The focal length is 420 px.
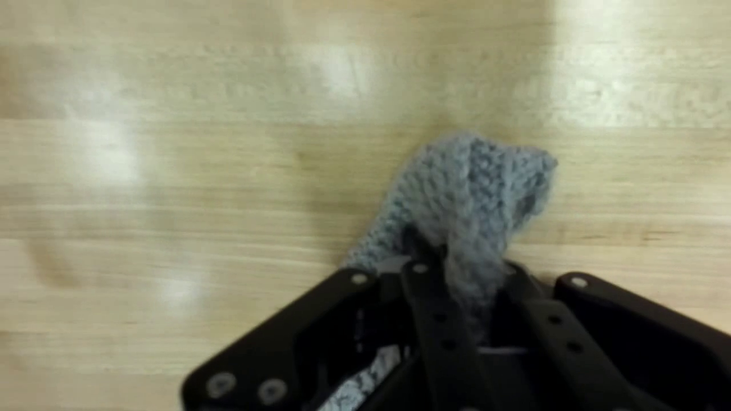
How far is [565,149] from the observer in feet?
0.499

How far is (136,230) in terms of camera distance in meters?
0.175

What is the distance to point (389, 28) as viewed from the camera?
13.7 centimetres

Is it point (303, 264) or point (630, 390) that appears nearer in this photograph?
point (630, 390)

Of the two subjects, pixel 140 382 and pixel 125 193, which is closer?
pixel 125 193

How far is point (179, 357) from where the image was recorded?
0.208 m

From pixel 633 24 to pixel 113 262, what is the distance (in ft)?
0.716

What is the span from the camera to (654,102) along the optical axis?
0.143m

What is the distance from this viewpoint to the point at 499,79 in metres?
0.142

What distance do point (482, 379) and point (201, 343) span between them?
0.546ft

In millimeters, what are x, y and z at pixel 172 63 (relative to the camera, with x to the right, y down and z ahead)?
(-67, -49, 145)

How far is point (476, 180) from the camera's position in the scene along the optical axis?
13.2 centimetres

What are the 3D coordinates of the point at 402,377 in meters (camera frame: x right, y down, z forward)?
(0.008, 0.035, 0.086)

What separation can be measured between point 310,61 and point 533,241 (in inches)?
4.34

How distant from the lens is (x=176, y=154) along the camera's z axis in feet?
0.524

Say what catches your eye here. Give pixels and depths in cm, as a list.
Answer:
- gray knit cloth [460,196]: 13.0 cm

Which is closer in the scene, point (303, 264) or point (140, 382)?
point (303, 264)
